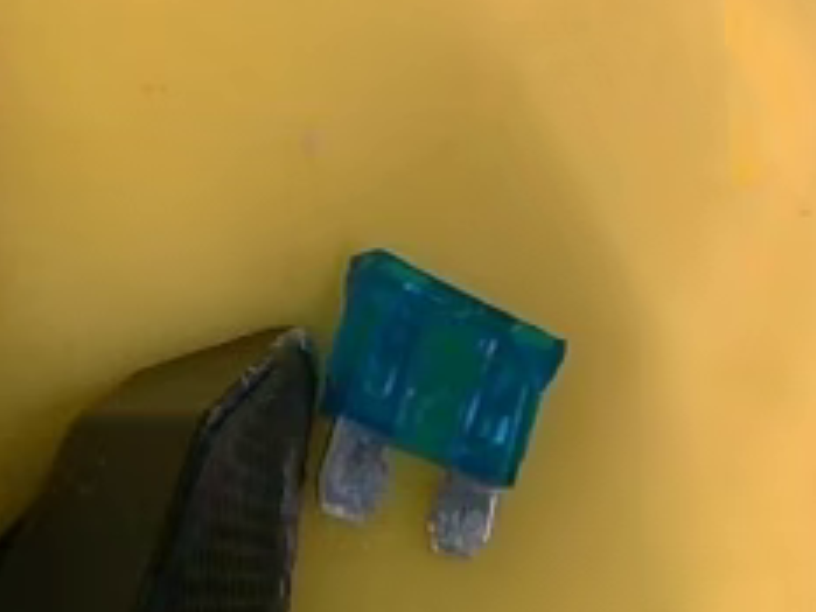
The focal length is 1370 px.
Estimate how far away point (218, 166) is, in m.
0.099
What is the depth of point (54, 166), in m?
0.089
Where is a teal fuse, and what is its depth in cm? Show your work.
Position in the image: (443, 375)
Edge pixels: (330, 371), (522, 446)
Apparent size = √((522 − 330)² + (446 − 371)²) = 206 px
Physical size ≈ 1.6 cm
Depth = focal length × physical size / apparent size = 1370 × 1.6 / 206 = 10.6 cm
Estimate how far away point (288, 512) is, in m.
0.086
